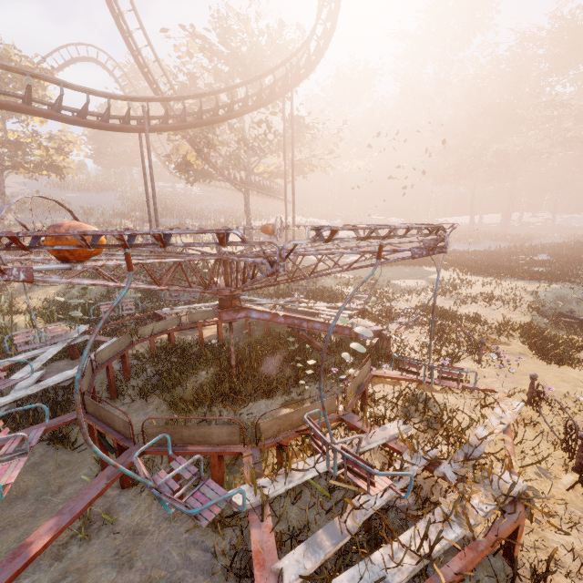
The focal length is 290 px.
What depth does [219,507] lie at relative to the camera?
2.91 metres

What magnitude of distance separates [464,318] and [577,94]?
83382 mm

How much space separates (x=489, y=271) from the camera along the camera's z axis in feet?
61.9

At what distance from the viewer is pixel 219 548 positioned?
354 centimetres

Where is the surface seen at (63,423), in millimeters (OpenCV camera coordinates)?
(-4107, 2369, 5246)

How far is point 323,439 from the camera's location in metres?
3.31

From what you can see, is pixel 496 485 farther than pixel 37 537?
Yes

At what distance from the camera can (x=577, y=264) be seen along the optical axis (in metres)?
19.3

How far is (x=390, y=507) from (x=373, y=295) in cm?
1212

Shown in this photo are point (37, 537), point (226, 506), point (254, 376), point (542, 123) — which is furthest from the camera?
point (542, 123)

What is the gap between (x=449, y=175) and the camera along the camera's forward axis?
51.5 meters

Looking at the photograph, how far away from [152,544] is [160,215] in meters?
45.4

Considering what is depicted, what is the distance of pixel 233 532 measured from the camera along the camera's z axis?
157 inches

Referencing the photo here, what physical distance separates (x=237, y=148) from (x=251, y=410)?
2427cm

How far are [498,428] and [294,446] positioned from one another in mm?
3496

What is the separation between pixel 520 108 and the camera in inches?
1842

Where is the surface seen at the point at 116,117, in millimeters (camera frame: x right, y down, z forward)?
(-8544, -8500, 14203)

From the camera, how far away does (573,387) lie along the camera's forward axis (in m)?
7.27

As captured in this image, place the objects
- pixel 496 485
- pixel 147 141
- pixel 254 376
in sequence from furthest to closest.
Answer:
pixel 147 141 > pixel 254 376 > pixel 496 485

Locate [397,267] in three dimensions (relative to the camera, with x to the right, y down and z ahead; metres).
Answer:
(8.36, -1.90, 22.95)

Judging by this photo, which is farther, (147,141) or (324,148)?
(324,148)

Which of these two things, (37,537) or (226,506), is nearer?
(37,537)

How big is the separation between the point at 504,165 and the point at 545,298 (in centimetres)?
4445
